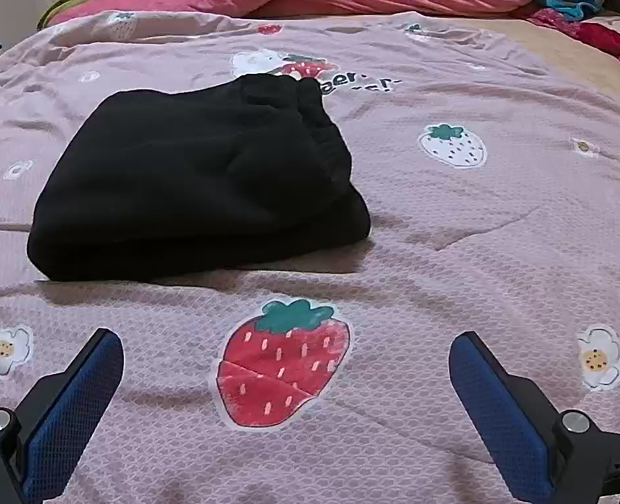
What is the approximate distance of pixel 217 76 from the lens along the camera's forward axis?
0.491 meters

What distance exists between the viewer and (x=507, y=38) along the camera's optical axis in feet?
2.007

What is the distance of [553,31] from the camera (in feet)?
2.959

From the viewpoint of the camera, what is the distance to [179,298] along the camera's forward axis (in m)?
0.204

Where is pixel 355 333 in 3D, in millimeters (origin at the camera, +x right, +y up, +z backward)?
(21, -37, -181)

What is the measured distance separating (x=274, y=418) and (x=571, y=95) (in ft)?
1.624

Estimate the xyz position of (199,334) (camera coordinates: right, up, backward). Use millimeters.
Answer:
(-52, -40, -186)

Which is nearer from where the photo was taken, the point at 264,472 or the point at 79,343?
the point at 264,472

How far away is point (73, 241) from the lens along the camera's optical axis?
0.195 meters

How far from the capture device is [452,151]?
1.067 ft

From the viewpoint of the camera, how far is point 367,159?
31.9 centimetres

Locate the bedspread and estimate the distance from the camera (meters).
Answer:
(488, 252), 0.213 meters

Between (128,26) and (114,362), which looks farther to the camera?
(128,26)

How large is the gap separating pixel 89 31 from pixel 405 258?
740 millimetres

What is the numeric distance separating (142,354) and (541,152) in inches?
13.95

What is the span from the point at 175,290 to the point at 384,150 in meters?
0.212

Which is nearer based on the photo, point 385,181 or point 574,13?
point 385,181

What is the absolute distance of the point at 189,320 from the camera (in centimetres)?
19.2
